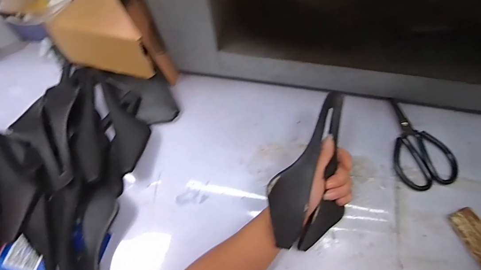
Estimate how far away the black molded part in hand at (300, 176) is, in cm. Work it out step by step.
Opposite edges: (327, 94), (326, 231)
Physical size ≈ 20.2 cm
Apparent size = √((327 − 326)² + (231 − 94)²) = 137 px
Focal length ≈ 290 px
Depth = focal length × physical size ÷ apparent size = 290 × 20.2 ÷ 137 = 42.8 cm
